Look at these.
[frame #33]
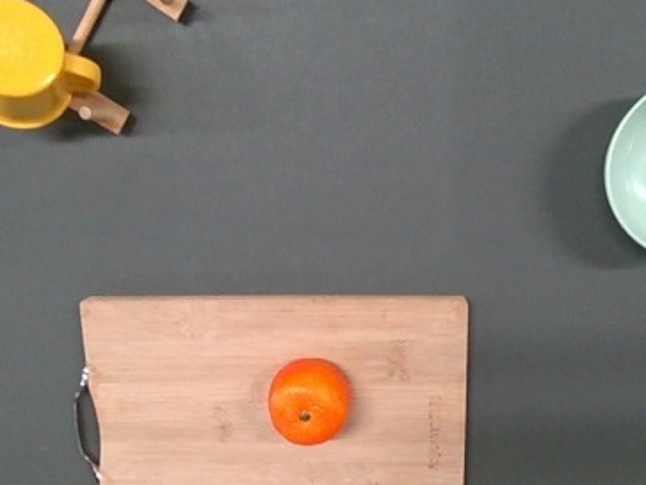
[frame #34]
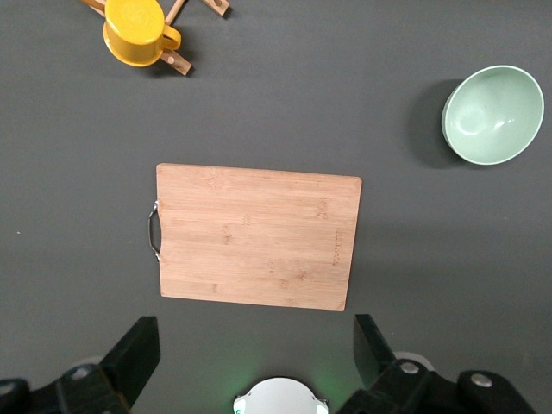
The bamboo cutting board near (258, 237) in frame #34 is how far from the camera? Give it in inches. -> approx. 22.1 inches
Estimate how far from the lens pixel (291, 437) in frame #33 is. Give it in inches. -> approx. 21.4 inches
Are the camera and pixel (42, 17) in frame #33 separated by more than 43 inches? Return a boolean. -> false
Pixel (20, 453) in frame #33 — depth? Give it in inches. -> approx. 25.2 inches
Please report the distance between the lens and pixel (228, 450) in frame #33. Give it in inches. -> approx. 23.8 inches
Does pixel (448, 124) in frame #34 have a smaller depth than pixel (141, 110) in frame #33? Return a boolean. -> true
